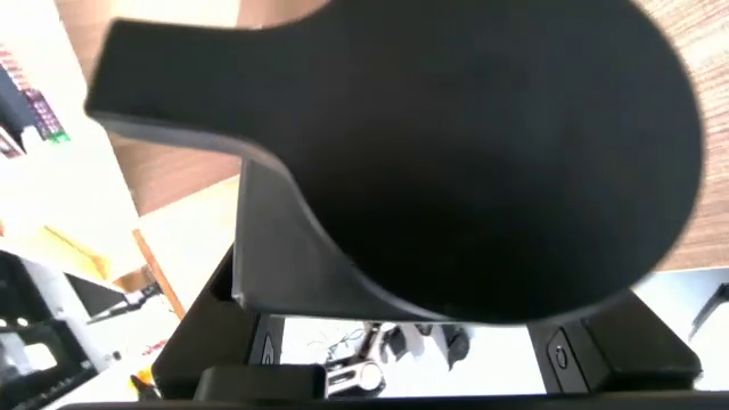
As seen in the photo, which lies farther from the camera: the spot at (224, 213) or the spot at (91, 256)? Answer in a sentence.
Answer: Out of the spot at (224, 213) and the spot at (91, 256), the one further from the camera is the spot at (91, 256).
How far from the spot at (91, 256) is the spot at (224, 213)? Answer in a sentence.
Answer: A straight line from the spot at (224, 213) to the spot at (91, 256) would be 34.0 inches long.
